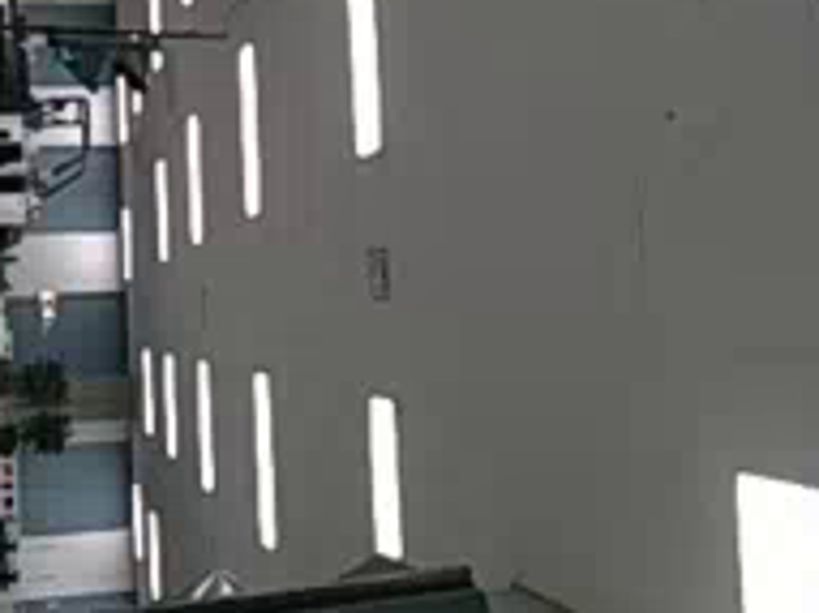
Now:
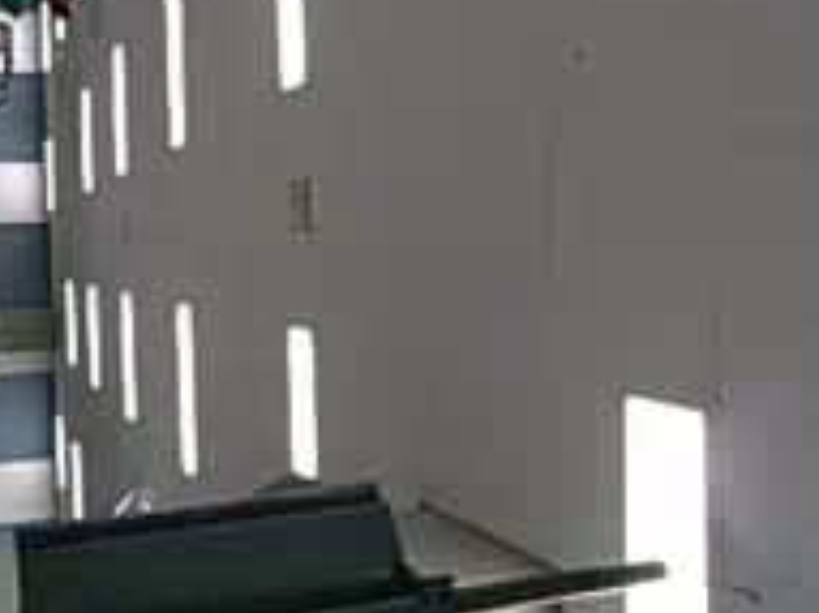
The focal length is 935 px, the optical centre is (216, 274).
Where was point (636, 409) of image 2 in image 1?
[750, 488]
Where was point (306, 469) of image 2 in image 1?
[391, 548]
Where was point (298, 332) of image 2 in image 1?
[379, 402]
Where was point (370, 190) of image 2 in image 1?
[451, 257]
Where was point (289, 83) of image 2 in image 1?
[364, 150]
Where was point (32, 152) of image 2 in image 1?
[109, 222]
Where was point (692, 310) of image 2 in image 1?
[807, 381]
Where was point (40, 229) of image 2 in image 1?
[117, 298]
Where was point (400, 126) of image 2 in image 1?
[481, 191]
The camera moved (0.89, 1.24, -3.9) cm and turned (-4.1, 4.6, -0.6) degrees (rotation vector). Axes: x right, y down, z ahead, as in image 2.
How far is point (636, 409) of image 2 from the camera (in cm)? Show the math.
Same point in image 1: (750, 488)
Lens distortion: small
With the camera's turn undone = (750, 488) rotated by (4.1, -4.6, 0.6) degrees = (647, 416)
Shift in x = 647 − 636 = 11 px
Pixels from centre = 647 − 216 = 431 px
Depth = (focal length × move right − pixels from centre × move ahead) / shift = (935 × 0.89 − 431 × (-3.9)) / 11 = (832.15 − (-1680.9)) / 11 = 2513.05 / 11 = 228.5 cm
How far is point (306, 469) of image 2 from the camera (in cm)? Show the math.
Same point in image 1: (391, 548)
Lens distortion: small
With the camera's turn undone = (391, 548) rotated by (4.1, -4.6, 0.6) degrees = (309, 475)
Shift in y = 475 − 469 = 6 px, too small to triangulate
Depth ≈ 448.9 cm
